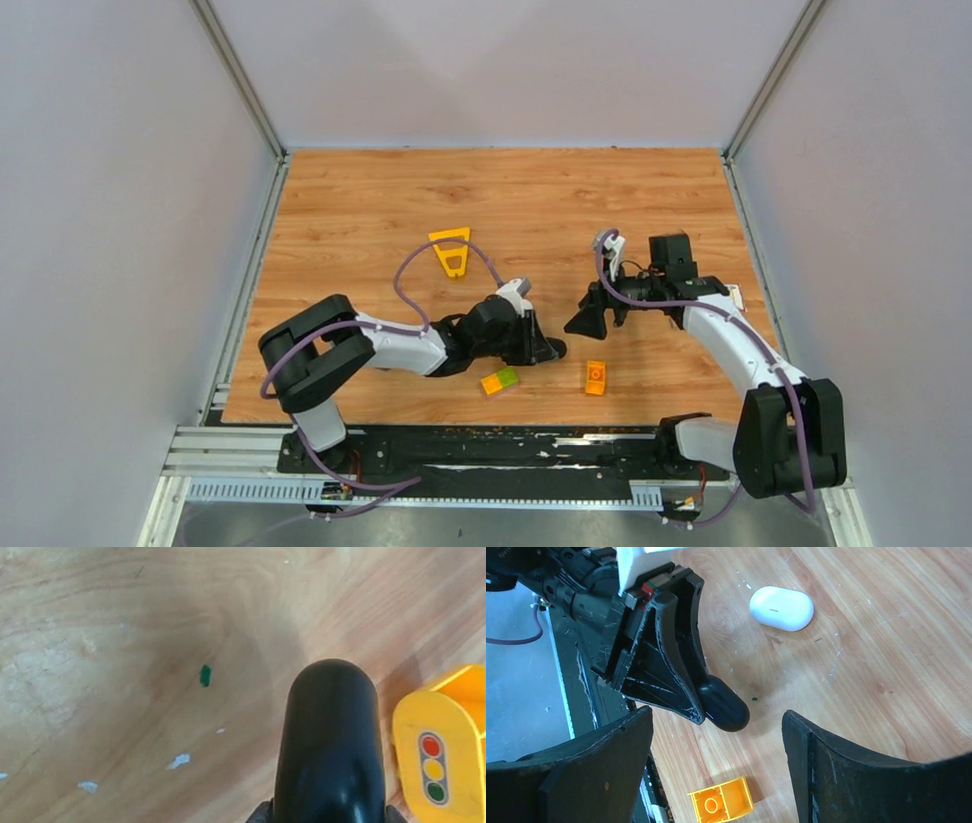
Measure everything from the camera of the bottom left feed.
- For this image, is the glossy black capsule near <330, 772> less than 7.2 centimeters away from the camera?
- no
- Depth check: which is nearer the camera, the spot at <318, 652> or the spot at <38, 723>? Use a full sentence.
- Between the spot at <318, 652> and the spot at <38, 723>, the one closer to the camera is the spot at <38, 723>.
- Which is farther from the spot the photo was taken from, the spot at <186, 548> or the spot at <289, 670>? Use a full sentence.
- Seen from the camera, of the spot at <186, 548> and the spot at <289, 670> the further one is the spot at <289, 670>.
